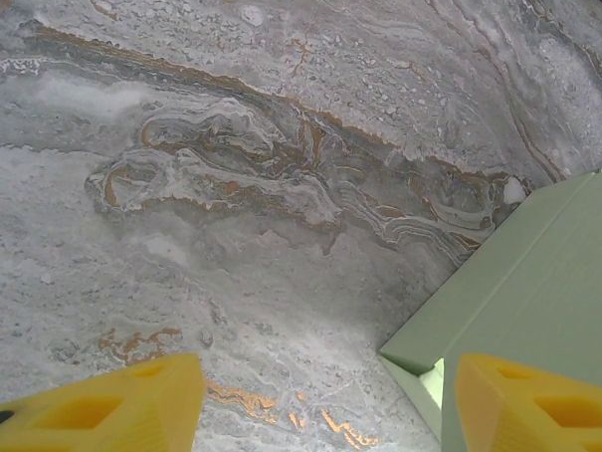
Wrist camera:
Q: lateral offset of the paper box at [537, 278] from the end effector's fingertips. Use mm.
77 mm to the right.

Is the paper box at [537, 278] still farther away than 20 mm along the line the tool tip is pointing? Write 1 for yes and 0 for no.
1

